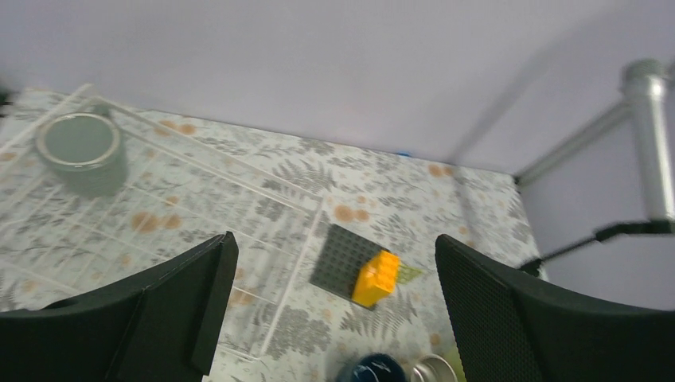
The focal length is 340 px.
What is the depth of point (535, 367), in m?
0.072
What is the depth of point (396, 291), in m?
0.652
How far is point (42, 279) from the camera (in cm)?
47.7
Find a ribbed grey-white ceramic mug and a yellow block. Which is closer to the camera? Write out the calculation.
Ribbed grey-white ceramic mug: at (80, 138), depth: about 46.3 cm
Yellow block: at (376, 282), depth: about 53.1 cm
Comparison: 46.3 < 53.1
Closer: ribbed grey-white ceramic mug
